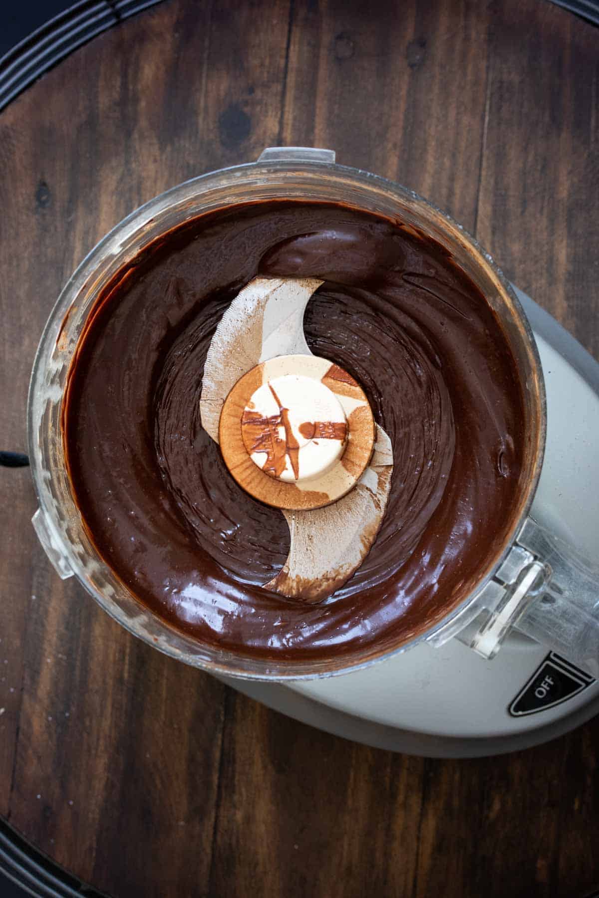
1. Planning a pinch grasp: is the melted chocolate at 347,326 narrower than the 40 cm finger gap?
yes
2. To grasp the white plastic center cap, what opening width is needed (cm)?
4.1 cm
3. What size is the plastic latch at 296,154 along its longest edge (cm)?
2.8 cm
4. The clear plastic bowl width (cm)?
19.1 cm
